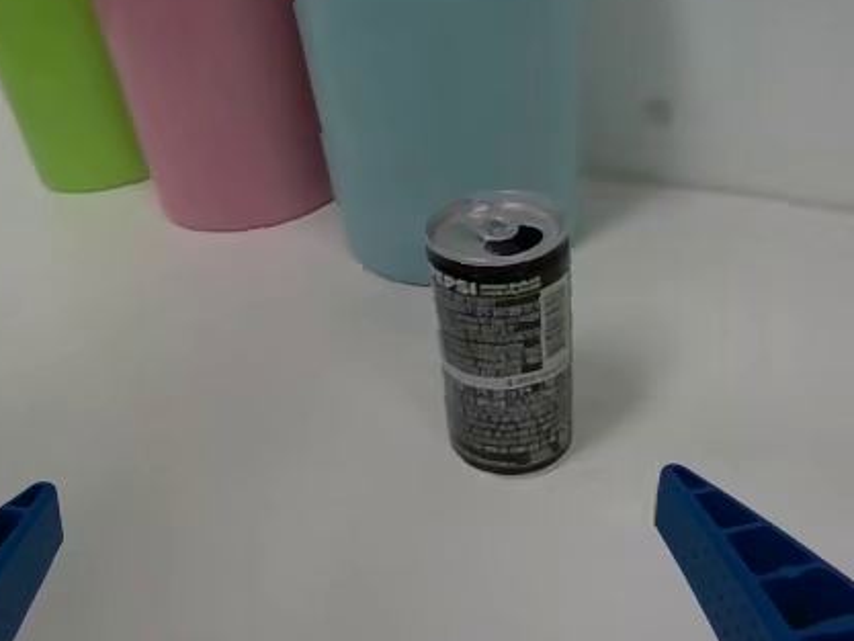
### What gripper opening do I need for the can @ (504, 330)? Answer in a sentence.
The physical width of the can @ (504, 330) comes out to 4.9 cm.

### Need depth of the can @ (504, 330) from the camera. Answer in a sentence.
The range from the camera to the can @ (504, 330) is 28.7 cm.

